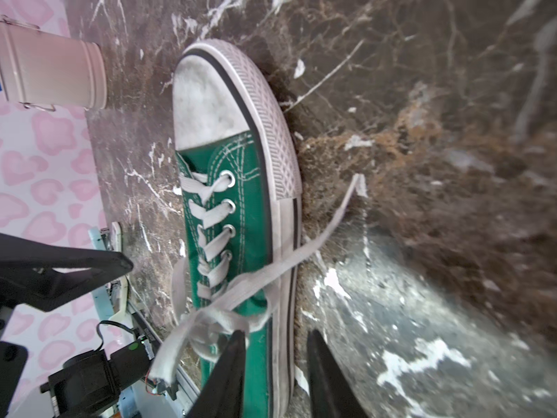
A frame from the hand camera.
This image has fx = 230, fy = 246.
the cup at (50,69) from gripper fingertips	447 mm.
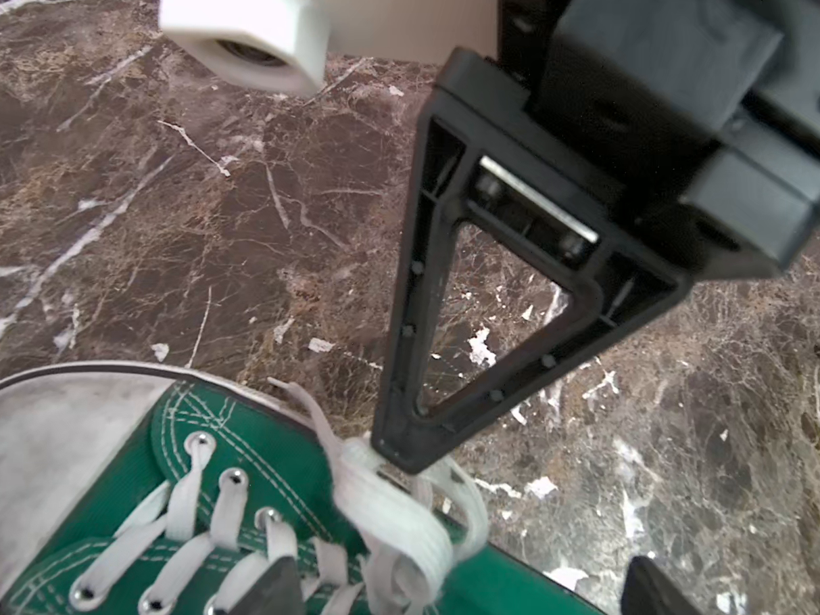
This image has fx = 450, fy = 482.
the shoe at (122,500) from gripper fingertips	115 mm.
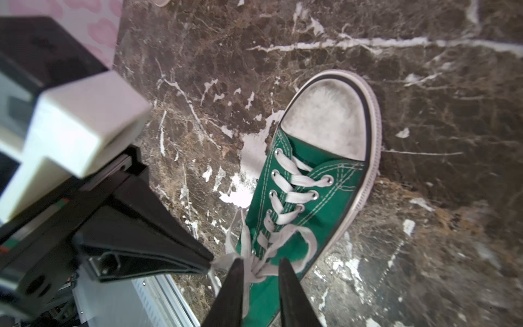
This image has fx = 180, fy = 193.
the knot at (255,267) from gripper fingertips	63 mm.
